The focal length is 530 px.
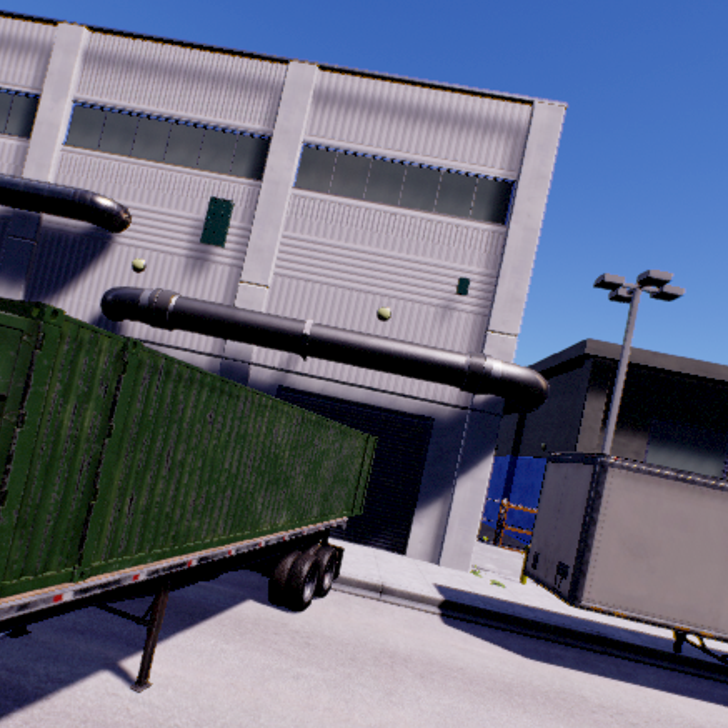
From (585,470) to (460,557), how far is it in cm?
688

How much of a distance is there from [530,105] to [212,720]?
19.3 metres

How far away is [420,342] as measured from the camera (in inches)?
684

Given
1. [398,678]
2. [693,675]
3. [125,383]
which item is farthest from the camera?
[693,675]

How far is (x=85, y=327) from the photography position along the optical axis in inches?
158

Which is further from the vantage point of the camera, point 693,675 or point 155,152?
point 155,152

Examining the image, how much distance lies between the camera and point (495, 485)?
1574 inches

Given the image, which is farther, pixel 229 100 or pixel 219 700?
pixel 229 100

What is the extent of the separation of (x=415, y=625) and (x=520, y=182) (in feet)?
45.6

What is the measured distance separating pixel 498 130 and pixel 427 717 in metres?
17.3

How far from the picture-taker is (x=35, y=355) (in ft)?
11.7

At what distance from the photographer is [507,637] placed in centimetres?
1095

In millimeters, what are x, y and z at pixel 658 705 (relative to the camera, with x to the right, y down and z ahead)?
(5004, 5845, 8997)

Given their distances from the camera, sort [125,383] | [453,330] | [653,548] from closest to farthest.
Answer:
1. [125,383]
2. [653,548]
3. [453,330]

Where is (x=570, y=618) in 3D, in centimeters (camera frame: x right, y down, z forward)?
(501, 626, 1292)

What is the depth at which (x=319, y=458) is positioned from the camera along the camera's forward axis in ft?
33.4

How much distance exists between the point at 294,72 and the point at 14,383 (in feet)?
58.3

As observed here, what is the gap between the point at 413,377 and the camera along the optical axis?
1606 cm

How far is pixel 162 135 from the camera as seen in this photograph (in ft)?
60.3

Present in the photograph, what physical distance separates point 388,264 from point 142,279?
8.10 m

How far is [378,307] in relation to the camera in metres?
17.5

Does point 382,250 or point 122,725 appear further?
point 382,250

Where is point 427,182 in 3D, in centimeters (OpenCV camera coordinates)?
(195, -578, 1839)
